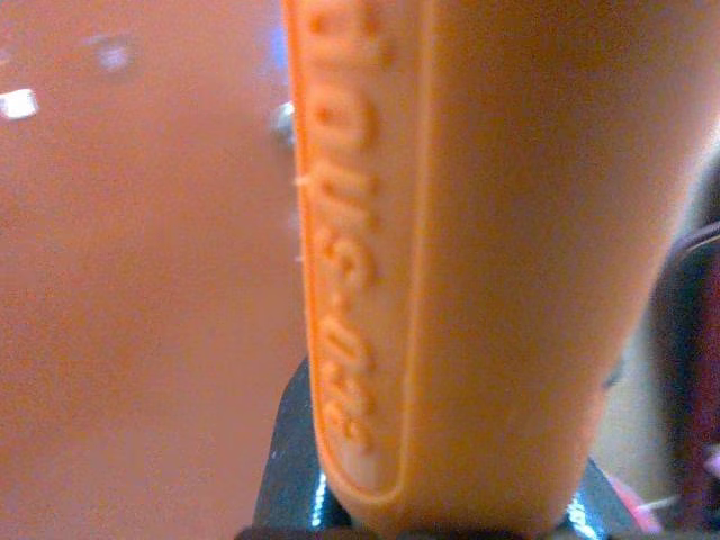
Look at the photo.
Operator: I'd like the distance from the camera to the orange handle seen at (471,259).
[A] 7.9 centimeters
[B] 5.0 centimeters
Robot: B
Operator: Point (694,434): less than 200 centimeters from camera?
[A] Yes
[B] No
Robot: A
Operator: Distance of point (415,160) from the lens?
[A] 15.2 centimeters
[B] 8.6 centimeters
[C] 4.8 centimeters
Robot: C
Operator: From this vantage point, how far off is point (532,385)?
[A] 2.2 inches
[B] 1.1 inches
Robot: A
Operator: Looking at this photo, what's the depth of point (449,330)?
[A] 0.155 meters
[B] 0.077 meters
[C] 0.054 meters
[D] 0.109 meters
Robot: C
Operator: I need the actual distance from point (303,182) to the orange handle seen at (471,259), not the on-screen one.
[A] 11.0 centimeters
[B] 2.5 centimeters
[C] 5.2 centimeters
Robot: B
